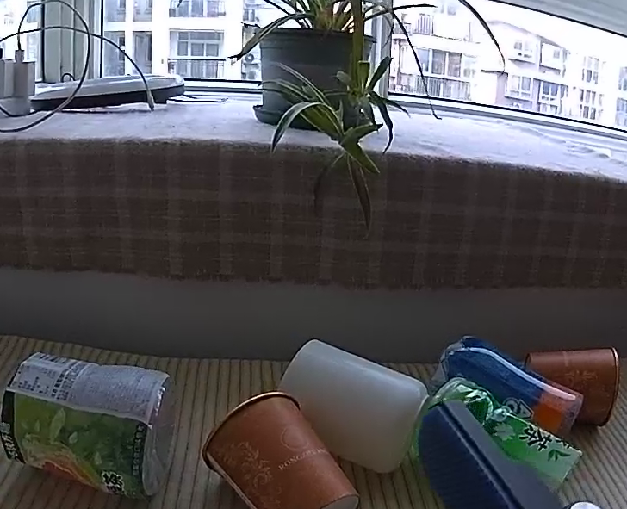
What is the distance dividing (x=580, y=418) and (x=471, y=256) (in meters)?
0.200

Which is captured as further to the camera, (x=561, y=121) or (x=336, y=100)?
(x=561, y=121)

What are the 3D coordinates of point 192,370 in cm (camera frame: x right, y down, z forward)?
(-10.6, 10.5, 45.9)

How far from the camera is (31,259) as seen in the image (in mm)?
470

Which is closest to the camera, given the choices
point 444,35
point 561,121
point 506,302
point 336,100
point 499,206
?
point 336,100

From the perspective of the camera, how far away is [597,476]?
0.366 m

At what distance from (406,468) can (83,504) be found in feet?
0.750

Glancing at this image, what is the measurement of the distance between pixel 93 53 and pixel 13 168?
31.23 inches

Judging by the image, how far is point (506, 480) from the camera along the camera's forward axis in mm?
82

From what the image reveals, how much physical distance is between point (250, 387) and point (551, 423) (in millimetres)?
251

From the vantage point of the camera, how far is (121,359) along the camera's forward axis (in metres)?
0.462

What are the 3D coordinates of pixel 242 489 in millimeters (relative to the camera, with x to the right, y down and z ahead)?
(-36, 137, 286)

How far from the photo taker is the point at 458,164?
1.647 ft

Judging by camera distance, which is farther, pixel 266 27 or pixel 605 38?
pixel 605 38

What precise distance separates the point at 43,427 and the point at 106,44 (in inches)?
42.83

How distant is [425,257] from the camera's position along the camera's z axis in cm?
52.7

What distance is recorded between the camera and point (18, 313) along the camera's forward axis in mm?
486

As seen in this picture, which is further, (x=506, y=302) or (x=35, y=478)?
(x=506, y=302)

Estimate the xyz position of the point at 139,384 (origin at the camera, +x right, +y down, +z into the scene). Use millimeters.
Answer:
(-100, 77, 293)

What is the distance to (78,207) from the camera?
46.0 cm

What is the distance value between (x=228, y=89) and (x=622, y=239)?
2.911ft

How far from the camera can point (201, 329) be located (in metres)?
0.519

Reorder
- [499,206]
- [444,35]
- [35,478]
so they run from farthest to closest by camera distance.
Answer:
[444,35]
[499,206]
[35,478]
